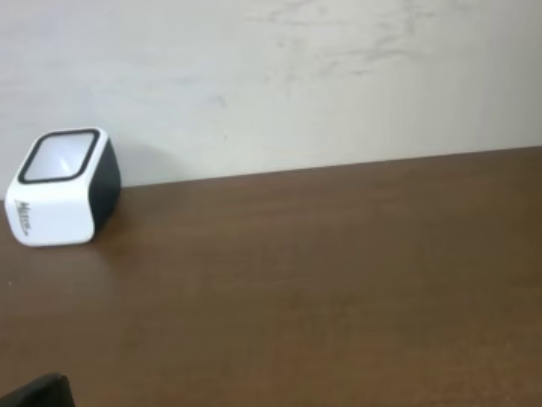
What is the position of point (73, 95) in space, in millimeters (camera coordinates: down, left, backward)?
(-128, 235, -608)

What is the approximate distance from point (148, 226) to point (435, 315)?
32.6 centimetres

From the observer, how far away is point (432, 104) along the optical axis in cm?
59.3

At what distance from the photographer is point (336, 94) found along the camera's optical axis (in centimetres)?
59.3

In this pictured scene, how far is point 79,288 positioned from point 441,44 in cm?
46.8

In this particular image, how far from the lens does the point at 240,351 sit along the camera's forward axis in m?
0.353

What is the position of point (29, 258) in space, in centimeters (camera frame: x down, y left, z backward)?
(5.7, 24.7, -51.9)

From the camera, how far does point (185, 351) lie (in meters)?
0.361

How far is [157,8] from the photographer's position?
557 mm

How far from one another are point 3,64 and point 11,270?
0.252m

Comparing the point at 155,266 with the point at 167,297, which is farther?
the point at 155,266

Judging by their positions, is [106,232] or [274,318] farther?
[106,232]

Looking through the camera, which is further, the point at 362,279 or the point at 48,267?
the point at 48,267

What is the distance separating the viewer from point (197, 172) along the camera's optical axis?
650mm

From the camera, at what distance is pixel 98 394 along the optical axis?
1.102ft

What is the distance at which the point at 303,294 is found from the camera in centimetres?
40.3

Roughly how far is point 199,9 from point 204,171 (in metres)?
0.196

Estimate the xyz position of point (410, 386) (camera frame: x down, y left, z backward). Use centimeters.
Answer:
(11.7, -8.9, -30.2)

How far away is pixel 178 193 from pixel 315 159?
0.585 feet

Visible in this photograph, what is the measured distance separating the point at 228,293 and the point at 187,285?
1.68 inches

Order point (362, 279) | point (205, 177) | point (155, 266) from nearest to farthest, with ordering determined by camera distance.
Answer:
point (362, 279), point (155, 266), point (205, 177)

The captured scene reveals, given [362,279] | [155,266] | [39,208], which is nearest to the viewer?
[362,279]

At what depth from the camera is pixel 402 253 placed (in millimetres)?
435
